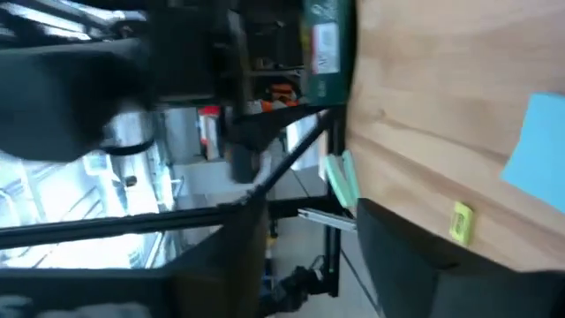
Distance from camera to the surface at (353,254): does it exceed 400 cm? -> no
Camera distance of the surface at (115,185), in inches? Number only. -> 183.3
